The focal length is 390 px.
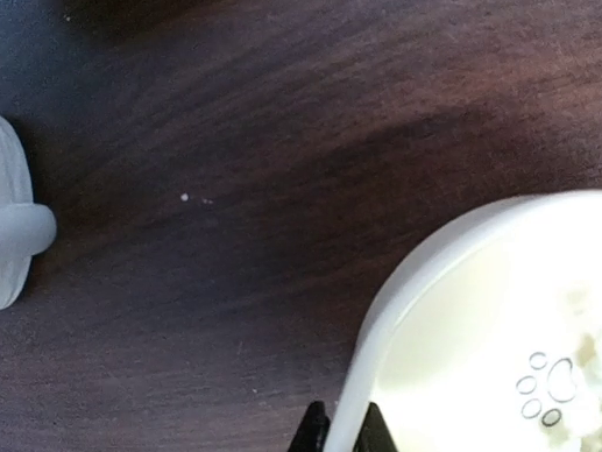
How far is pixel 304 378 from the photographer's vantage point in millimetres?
133

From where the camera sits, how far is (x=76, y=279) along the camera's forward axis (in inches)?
6.04

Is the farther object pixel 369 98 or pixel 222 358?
pixel 222 358

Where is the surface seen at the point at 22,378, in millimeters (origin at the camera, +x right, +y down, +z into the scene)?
(-159, 85, 173)

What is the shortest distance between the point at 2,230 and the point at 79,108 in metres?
0.066

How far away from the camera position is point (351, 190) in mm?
123

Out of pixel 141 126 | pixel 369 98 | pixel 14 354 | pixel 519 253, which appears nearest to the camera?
pixel 519 253

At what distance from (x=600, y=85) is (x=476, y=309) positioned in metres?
0.088

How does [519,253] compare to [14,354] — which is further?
[14,354]

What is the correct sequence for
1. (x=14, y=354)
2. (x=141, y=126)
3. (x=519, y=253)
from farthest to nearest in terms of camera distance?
1. (x=14, y=354)
2. (x=141, y=126)
3. (x=519, y=253)

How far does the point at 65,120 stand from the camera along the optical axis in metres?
0.148

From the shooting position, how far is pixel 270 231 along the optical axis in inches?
5.12

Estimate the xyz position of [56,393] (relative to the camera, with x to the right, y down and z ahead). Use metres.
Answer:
(-0.130, 0.087, 0.167)

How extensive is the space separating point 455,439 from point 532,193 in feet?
0.277

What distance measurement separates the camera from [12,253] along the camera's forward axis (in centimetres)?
11.0

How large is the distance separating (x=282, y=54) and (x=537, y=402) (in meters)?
0.146

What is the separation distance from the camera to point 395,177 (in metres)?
0.119

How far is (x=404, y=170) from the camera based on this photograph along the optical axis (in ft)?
0.388

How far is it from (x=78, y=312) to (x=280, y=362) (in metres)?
0.096

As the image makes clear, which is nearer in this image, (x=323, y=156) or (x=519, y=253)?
(x=519, y=253)

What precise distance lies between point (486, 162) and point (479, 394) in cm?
7.4

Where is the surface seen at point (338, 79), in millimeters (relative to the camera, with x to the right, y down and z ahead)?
(12, -47, 120)

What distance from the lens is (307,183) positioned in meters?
0.126
